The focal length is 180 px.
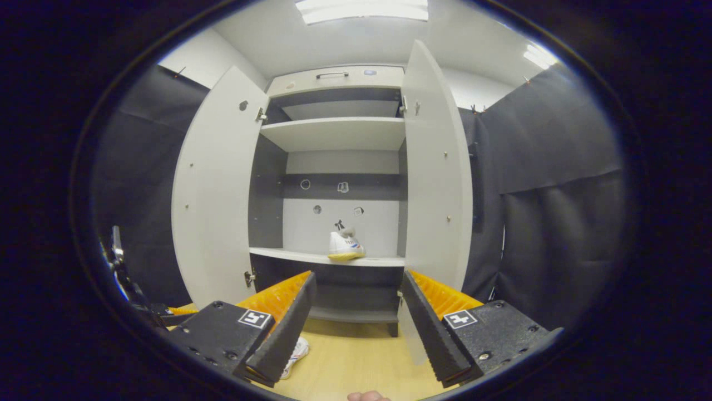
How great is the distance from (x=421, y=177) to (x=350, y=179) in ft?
1.417

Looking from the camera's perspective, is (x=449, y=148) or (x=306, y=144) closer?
(x=449, y=148)

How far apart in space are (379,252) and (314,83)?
776 millimetres

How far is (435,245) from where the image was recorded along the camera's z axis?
0.811ft

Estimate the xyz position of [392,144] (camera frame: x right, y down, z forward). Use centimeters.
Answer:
(13.7, -26.7, 65.1)

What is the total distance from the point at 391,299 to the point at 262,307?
564 millimetres

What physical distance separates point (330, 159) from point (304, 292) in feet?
2.288

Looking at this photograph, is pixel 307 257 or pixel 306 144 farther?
pixel 306 144

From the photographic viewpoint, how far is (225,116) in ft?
0.995

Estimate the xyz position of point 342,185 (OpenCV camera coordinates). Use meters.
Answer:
(-0.060, -0.090, 0.732)

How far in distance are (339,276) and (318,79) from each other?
0.851 m

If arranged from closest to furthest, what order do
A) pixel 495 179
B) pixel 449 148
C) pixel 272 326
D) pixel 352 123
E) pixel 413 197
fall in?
pixel 272 326, pixel 449 148, pixel 413 197, pixel 352 123, pixel 495 179

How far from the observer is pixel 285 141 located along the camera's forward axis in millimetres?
612

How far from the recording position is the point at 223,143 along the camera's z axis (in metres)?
0.330

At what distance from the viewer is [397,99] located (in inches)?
20.64

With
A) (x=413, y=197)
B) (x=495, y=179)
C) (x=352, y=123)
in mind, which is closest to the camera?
(x=413, y=197)

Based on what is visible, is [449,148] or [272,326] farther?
[449,148]

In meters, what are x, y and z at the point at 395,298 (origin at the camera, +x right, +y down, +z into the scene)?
(0.134, 0.370, 0.530)

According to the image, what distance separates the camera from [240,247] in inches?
16.61

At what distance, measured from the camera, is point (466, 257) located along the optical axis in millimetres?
171

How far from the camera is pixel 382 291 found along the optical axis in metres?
0.598

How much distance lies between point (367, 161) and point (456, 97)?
1.082 m

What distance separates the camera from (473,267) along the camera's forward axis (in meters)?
0.868
